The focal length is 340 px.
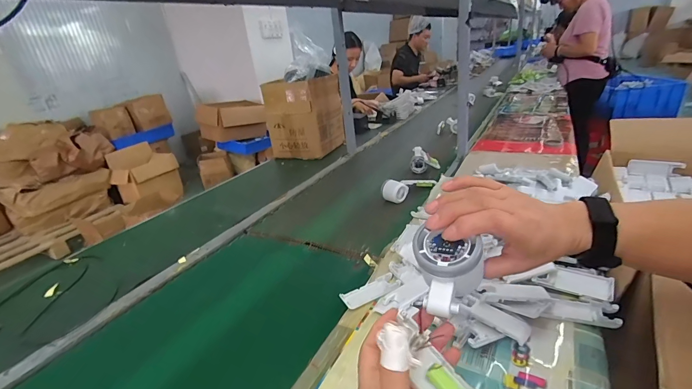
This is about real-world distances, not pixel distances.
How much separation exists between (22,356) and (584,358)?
2.797 ft

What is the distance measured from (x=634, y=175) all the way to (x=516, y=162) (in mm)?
311

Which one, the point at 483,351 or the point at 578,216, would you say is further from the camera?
the point at 483,351

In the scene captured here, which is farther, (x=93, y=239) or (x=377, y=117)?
(x=93, y=239)

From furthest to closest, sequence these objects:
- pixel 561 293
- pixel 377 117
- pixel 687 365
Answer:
pixel 377 117 → pixel 561 293 → pixel 687 365

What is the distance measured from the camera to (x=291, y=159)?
4.516 ft

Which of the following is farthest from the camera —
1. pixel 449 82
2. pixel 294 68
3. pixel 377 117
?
pixel 449 82

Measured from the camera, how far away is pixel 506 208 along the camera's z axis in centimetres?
29.9

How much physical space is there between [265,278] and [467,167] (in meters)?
0.751

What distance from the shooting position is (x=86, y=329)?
611 millimetres

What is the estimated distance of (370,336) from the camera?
11.89 inches

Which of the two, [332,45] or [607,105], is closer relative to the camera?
[332,45]

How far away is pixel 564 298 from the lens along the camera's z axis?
0.522 metres

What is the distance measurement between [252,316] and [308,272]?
0.457ft

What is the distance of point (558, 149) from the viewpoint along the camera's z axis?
1.086m

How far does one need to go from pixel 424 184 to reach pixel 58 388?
876 millimetres

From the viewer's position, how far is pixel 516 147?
119.3cm

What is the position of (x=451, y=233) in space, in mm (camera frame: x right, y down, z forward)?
(92, 34, 295)

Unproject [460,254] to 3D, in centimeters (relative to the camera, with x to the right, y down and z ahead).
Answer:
(9.9, 5.2, 29.4)

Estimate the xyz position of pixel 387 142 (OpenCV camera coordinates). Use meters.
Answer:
(0.177, -0.225, 1.461)

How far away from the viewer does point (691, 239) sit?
0.991 feet

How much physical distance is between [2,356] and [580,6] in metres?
2.743

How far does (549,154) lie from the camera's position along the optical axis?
1.075 metres
